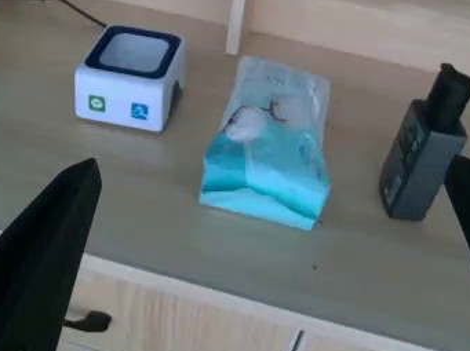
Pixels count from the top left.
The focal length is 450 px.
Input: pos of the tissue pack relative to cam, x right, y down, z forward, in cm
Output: (1.8, -1.2, 37.4)
